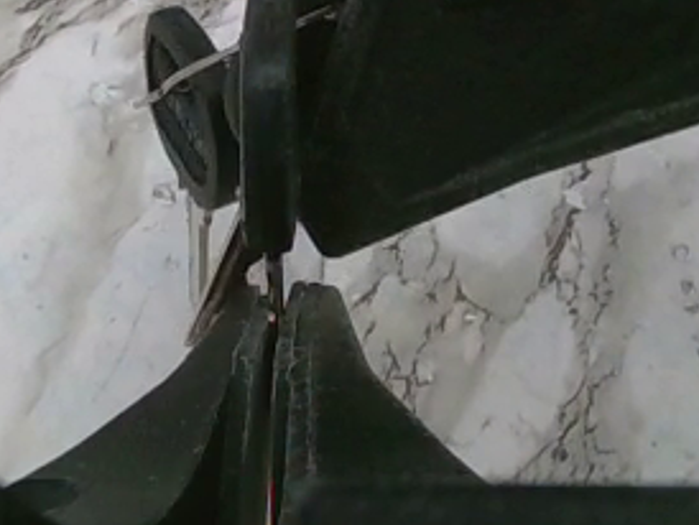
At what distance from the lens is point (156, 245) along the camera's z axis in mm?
314

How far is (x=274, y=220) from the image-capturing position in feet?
0.347

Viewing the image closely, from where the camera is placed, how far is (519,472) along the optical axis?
0.954ft

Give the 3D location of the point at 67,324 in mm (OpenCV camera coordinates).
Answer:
(-85, 18, 302)

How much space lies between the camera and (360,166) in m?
0.122

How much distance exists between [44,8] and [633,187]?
0.214 meters

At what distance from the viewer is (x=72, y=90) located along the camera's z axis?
0.336 metres

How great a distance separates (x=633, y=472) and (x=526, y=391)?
3.7cm

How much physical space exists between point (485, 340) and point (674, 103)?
0.199m

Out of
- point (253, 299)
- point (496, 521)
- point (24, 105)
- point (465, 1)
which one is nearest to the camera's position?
point (496, 521)

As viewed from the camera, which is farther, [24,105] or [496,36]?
[24,105]

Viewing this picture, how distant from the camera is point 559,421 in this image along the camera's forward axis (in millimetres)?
297

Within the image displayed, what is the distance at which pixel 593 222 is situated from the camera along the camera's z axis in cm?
32.4

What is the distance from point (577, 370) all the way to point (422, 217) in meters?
0.191

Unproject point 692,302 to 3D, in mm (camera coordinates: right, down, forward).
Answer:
(106, 12, 314)

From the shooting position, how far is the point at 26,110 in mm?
332

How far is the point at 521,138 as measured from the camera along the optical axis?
0.119 meters

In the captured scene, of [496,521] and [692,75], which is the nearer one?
[496,521]

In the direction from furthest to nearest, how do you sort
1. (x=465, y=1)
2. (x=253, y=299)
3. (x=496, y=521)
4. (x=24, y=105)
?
(x=24, y=105) → (x=253, y=299) → (x=465, y=1) → (x=496, y=521)

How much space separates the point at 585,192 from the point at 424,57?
0.736ft

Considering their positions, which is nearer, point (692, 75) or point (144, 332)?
point (692, 75)

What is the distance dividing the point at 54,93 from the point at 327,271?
11.3 cm

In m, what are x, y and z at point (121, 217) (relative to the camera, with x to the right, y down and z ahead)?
(-0.073, -0.015, 0.317)
